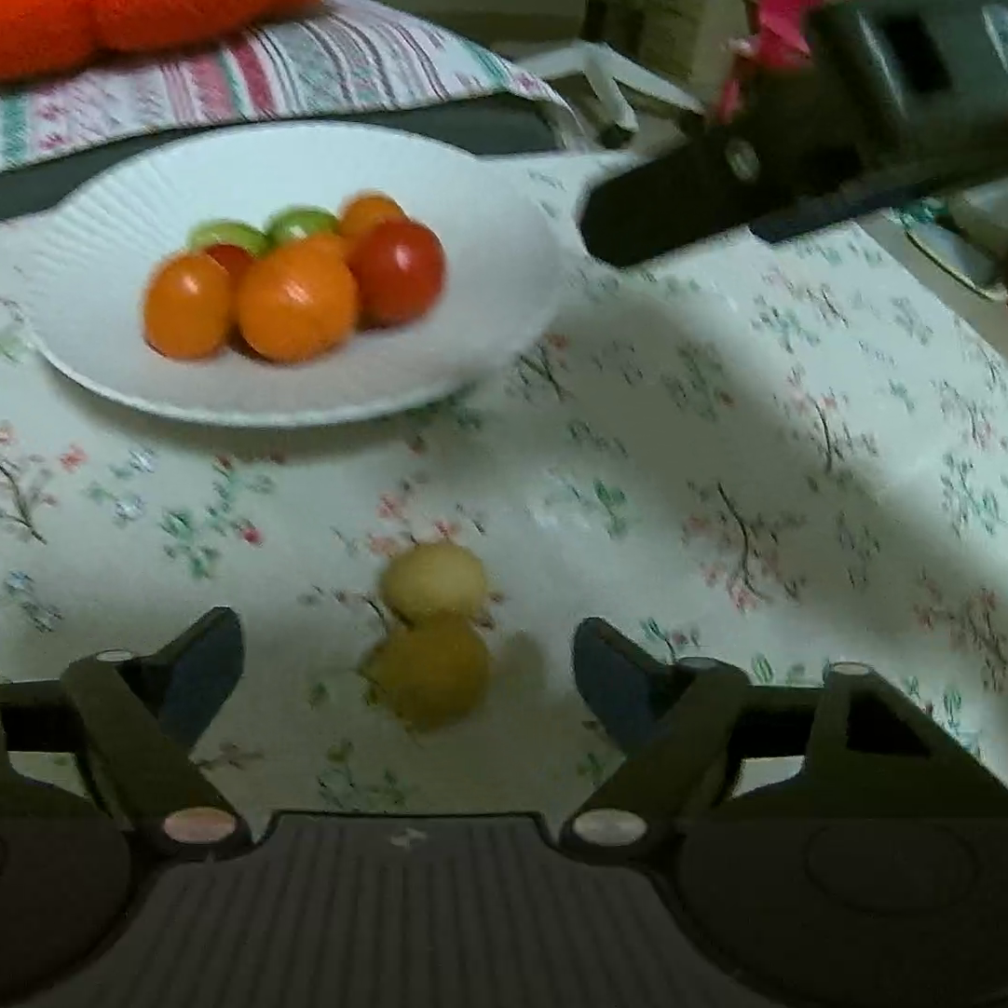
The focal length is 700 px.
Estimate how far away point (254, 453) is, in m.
0.234
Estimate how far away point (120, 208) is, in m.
0.284
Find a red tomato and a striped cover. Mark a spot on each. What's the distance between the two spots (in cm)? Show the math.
Red tomato: pixel (398, 262), depth ≈ 24.0 cm
Striped cover: pixel (357, 56), depth ≈ 40.1 cm
Offset in the image plane ≈ 19.9 cm
Depth offset = 40.1 − 24.0 = 16.1 cm
Distance = √(offset in the image plane² + depth offset²) = √(19.9² + 16.1²) = 25.6 cm
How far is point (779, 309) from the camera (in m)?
0.331
